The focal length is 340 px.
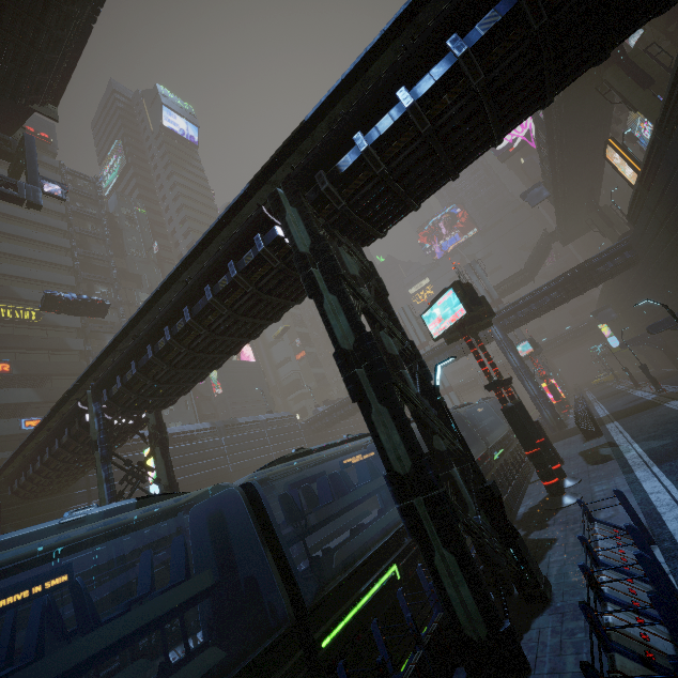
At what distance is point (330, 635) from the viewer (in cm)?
659

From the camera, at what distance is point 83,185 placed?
55.0m

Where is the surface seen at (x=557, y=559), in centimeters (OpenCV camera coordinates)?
(573, 578, 897)

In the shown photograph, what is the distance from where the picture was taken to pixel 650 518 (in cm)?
902

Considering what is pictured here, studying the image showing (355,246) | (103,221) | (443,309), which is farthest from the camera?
(103,221)

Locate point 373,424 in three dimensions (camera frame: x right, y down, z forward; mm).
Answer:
(777, 1899, 7661)

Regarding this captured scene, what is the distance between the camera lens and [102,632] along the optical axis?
4.47 meters

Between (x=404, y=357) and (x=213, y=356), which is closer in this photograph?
(x=404, y=357)

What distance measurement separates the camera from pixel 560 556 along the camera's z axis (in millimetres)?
9065

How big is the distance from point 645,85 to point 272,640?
3420 centimetres

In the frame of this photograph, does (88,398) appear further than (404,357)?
Yes

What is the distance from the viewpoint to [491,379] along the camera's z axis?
14.6 metres

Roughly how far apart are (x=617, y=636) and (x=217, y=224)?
12.2 m

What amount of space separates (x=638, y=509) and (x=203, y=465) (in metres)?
31.9

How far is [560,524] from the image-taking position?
1105 cm

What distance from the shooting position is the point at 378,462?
14459 mm

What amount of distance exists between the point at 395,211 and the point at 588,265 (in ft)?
94.0

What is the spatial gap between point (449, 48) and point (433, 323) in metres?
10.6

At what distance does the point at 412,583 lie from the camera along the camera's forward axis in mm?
9197

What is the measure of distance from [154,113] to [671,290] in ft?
303

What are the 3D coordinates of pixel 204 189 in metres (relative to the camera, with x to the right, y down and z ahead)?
(-28.68, -31.91, 73.10)

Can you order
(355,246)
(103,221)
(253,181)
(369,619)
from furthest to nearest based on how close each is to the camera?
(103,221) > (355,246) > (253,181) > (369,619)

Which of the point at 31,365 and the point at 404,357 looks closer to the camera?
the point at 404,357
